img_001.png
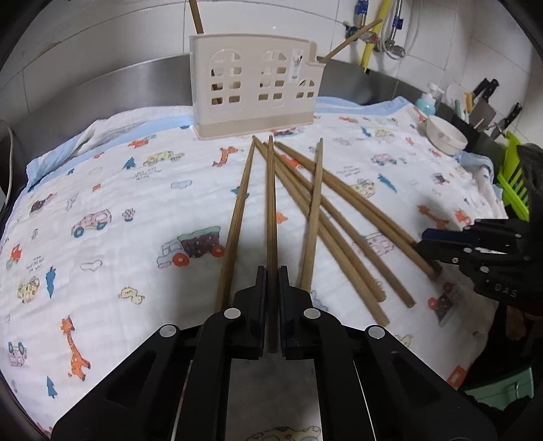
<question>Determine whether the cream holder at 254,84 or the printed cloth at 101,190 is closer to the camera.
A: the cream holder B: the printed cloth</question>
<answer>B</answer>
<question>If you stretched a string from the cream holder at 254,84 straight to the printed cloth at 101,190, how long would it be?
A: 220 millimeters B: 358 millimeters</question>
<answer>A</answer>
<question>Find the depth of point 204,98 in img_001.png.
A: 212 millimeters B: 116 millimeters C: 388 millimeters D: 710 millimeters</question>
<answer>A</answer>
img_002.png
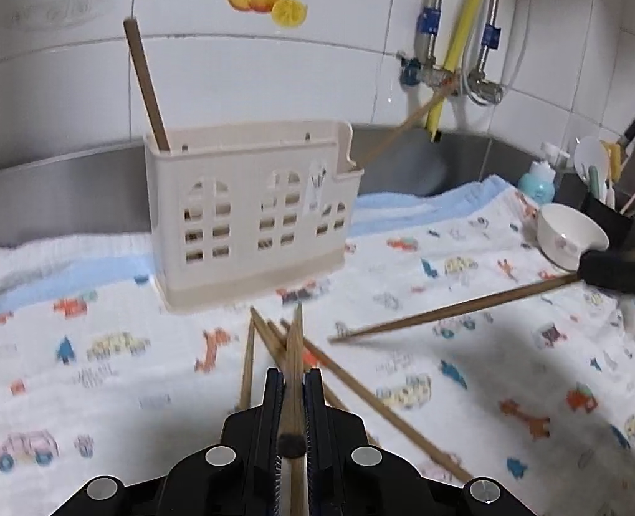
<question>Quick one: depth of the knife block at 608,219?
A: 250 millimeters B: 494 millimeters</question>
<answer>B</answer>
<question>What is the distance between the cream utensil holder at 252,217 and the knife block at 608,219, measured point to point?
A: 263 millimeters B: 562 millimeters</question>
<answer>B</answer>
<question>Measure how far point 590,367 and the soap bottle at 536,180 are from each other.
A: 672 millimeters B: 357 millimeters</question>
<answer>B</answer>
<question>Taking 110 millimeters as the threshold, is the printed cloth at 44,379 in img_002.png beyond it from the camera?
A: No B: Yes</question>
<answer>B</answer>
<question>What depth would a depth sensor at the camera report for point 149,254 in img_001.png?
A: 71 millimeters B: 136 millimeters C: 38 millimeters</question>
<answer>B</answer>
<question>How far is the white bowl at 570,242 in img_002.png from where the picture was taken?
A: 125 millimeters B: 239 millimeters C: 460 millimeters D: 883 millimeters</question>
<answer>C</answer>
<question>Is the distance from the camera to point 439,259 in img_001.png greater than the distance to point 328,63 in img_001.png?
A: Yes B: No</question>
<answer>B</answer>
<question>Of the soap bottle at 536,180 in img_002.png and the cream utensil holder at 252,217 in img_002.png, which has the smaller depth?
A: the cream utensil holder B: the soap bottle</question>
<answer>A</answer>
